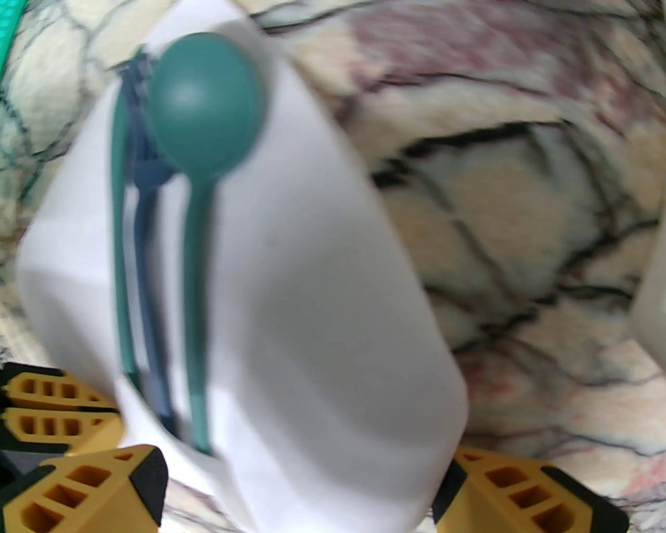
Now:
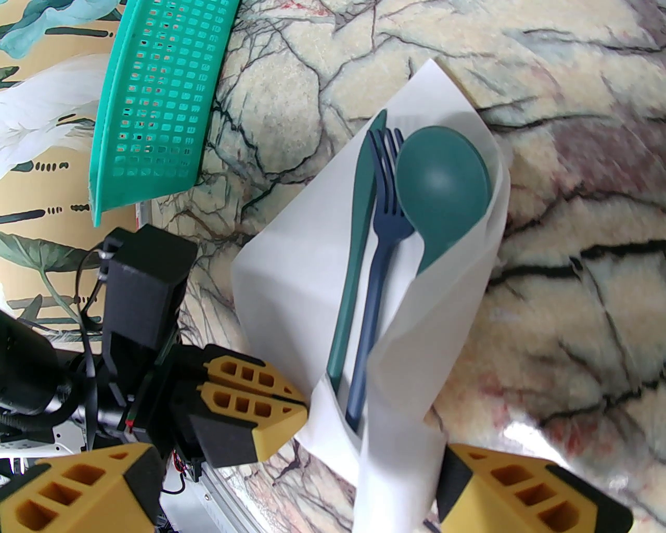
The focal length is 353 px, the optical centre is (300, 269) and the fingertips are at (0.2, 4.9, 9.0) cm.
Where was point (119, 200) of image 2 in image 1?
out of view
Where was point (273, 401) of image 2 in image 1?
[80, 414]
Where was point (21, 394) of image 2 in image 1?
out of view
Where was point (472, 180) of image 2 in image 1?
[231, 88]
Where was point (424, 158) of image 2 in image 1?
[174, 75]
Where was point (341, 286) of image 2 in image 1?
[110, 261]
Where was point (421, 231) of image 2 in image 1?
[186, 170]
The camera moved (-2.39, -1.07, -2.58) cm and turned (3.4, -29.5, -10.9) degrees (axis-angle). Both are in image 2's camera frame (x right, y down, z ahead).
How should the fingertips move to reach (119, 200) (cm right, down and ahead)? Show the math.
Match in image 1: out of view, so can't triangulate
Depth ~ 27.2 cm
Right of the camera ~ -15.9 cm
Down from the camera ~ -6.1 cm
Offset = (right, down, depth) - fingertips = (-15.9, -6.1, 27.2) - (0.2, 4.9, 9.0) = (-16.1, -11.0, 18.2) cm
Would closing now pinch that exact spot? no
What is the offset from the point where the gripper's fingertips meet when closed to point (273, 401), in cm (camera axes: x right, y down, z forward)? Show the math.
Match in image 1: (80, 414)
Lens distortion: too large to triangulate
Depth ~ 18.7 cm
Right of the camera ~ -1.5 cm
Down from the camera ~ 7.4 cm
Offset = (right, down, depth) - fingertips = (-1.5, 7.4, 18.7) - (0.2, 4.9, 9.0) = (-1.7, 2.5, 9.7) cm
Would closing now pinch that exact spot? no
